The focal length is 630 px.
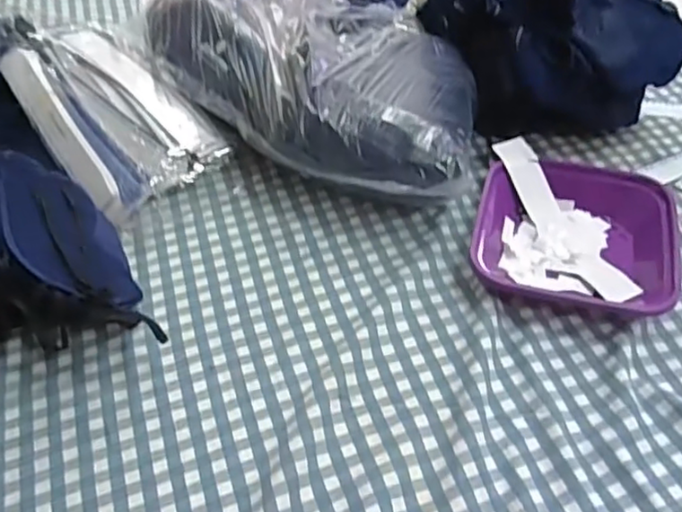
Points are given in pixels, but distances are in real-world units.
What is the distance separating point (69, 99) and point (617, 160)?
1.984ft

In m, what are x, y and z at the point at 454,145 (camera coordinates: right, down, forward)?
(0.107, -0.103, 0.586)

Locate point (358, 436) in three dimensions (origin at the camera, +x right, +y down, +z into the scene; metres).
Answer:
(0.014, 0.138, 0.488)

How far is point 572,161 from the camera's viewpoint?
0.70 meters

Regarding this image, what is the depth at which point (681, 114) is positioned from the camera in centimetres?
75.0

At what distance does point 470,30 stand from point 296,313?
0.37 meters

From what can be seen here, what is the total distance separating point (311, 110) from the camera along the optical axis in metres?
0.60

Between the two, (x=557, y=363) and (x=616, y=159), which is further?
(x=616, y=159)

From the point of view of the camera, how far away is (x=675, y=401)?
0.48m

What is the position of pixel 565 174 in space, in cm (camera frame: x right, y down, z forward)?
(23.8, -8.6, 65.1)

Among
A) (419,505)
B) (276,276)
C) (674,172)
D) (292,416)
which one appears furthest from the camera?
(674,172)

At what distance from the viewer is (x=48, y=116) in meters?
0.69

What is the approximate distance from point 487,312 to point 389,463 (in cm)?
16.1

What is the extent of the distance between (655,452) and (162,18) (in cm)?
64.2

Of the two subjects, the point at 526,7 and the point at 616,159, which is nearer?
the point at 526,7

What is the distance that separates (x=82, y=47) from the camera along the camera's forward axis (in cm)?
72.9

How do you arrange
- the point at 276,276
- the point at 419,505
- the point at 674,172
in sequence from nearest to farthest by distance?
1. the point at 419,505
2. the point at 276,276
3. the point at 674,172

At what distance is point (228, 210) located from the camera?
67.3 cm

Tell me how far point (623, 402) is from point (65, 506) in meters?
0.42

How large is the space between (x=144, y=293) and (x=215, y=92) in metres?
0.22

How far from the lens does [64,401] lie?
0.53 meters

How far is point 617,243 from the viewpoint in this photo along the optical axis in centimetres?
62.3
